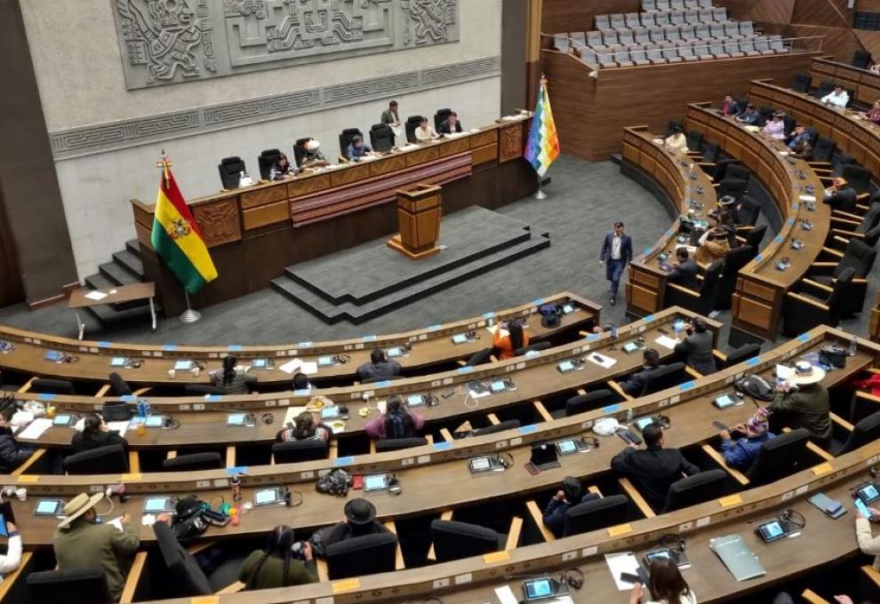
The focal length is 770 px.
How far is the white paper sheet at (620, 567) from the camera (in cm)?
417.6
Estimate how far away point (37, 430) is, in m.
5.95
